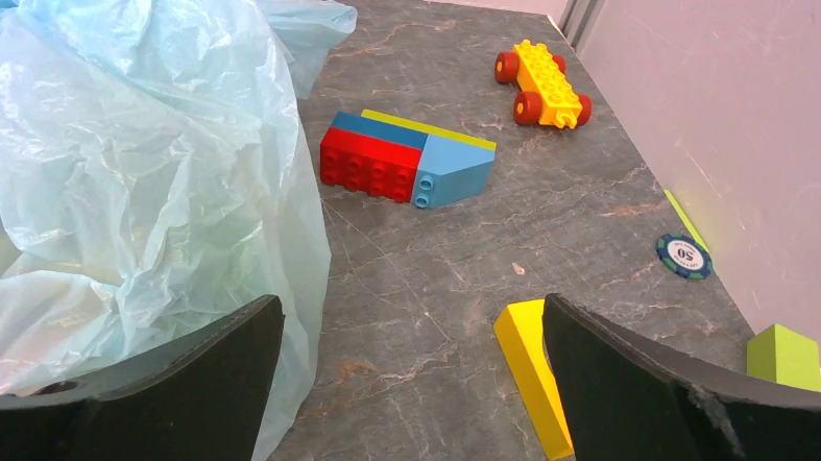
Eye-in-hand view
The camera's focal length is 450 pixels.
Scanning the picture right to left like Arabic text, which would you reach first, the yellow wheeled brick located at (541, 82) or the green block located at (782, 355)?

the green block

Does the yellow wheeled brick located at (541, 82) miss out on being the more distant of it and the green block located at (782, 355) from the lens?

no

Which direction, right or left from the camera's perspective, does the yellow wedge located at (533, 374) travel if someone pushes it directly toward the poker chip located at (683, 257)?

right

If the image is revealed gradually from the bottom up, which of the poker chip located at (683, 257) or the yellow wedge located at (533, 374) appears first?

the yellow wedge

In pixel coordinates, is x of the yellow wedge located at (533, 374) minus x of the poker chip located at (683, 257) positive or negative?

negative

